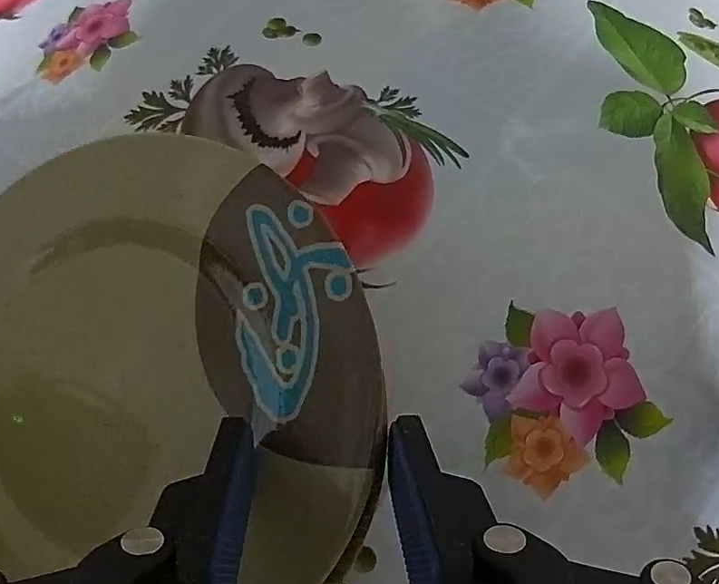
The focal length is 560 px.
How far into the scene is the spot at pixel x=100, y=292, counting from the camera?
13.9 centimeters
How far into the scene is the spot at pixel x=82, y=180, counting from the camera?
14.1 centimeters
How far into the scene is the spot at pixel x=491, y=252, counting from the camera?
16.4 centimeters
How far into the scene is the spot at pixel x=529, y=162, counting from the camera?
17.3 centimeters
How far into the scene is the spot at pixel x=351, y=554, counting from the camera?
11.4 centimeters
